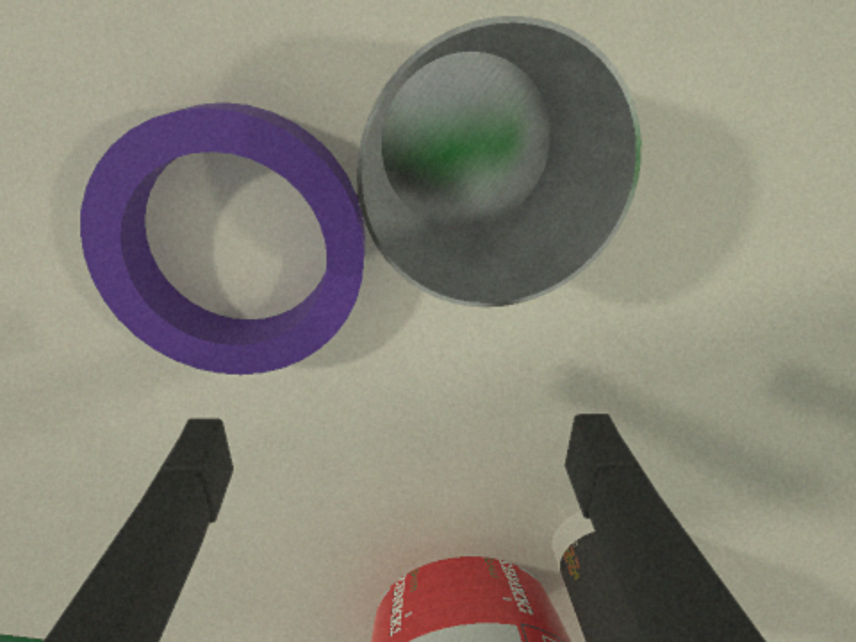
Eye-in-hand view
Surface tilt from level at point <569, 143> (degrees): 84 degrees
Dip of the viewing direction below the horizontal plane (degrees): 63 degrees
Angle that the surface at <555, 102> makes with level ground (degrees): 84 degrees
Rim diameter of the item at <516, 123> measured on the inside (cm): 8 cm
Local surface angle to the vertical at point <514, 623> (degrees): 5 degrees
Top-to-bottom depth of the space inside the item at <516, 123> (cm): 6 cm
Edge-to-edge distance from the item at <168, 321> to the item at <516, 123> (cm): 1 cm
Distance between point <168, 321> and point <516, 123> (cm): 15 cm
